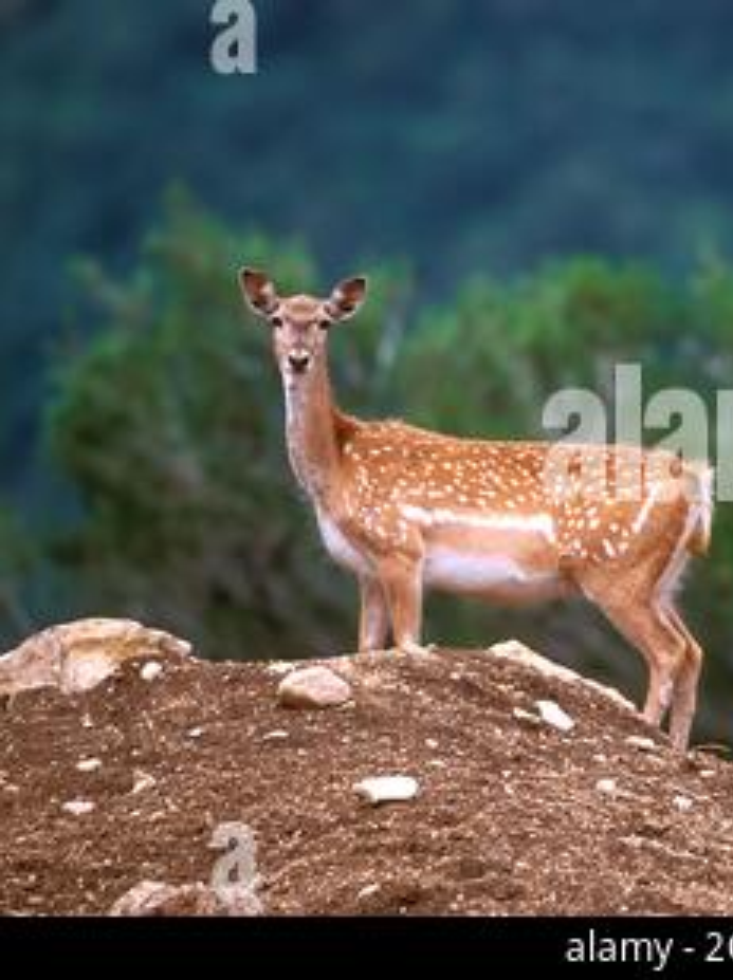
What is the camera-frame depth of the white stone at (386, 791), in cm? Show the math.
Opposite edges: (355, 791), (420, 785)
Physical span across the line of sight ≈ 19.0 cm
Apparent span = sqrt((420 - 355)^2 + (791 - 785)^2) = 65 px
Focal length ≈ 4350 px
Distance = focal length * physical span / apparent span = 4350 * 19.0 / 65 = 1271.5 cm
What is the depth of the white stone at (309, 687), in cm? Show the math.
Opposite edges: (275, 690), (353, 690)
Physical span across the line of sight ≈ 24.0 cm
Apparent span = 353 - 275 = 78 px
Distance = focal length * physical span / apparent span = 4350 * 24.0 / 78 = 1338.5 cm
